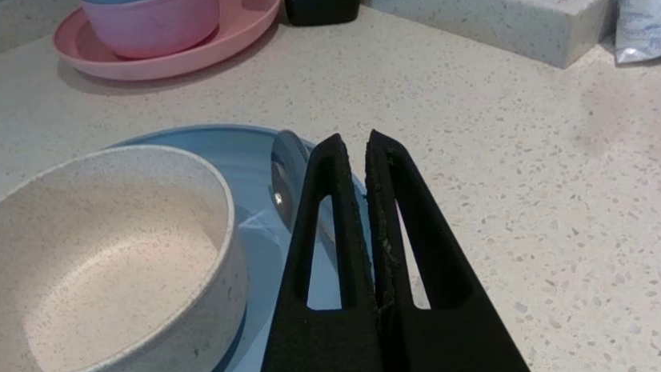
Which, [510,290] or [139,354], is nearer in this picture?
[139,354]

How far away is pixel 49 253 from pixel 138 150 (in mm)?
63

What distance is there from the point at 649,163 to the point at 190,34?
0.330 metres

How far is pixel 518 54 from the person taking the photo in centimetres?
37.3

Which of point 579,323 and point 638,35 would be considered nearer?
point 579,323

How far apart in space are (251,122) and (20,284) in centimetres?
17.0

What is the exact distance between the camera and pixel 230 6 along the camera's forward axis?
1.595 ft

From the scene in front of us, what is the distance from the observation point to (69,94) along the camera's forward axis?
0.406m

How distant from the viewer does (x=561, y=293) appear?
0.722ft

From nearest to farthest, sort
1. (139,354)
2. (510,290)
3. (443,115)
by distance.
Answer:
1. (139,354)
2. (510,290)
3. (443,115)

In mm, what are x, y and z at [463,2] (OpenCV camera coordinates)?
(100, -139, 387)

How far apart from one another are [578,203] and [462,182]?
57mm

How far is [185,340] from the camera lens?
0.165 metres

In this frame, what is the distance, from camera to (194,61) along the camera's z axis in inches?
15.12

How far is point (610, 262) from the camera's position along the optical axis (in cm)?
22.9

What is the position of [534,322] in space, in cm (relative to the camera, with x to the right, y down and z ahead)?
(8.2, 5.5, 21.1)

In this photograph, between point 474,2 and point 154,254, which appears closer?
point 154,254

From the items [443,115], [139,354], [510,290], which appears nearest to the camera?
[139,354]

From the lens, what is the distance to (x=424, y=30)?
41.9 cm

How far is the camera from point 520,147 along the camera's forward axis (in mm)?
294

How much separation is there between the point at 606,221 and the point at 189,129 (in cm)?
22.2

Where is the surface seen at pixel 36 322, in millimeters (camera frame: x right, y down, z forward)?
(-127, 58, 222)

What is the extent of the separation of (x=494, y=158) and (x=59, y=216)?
0.223 m
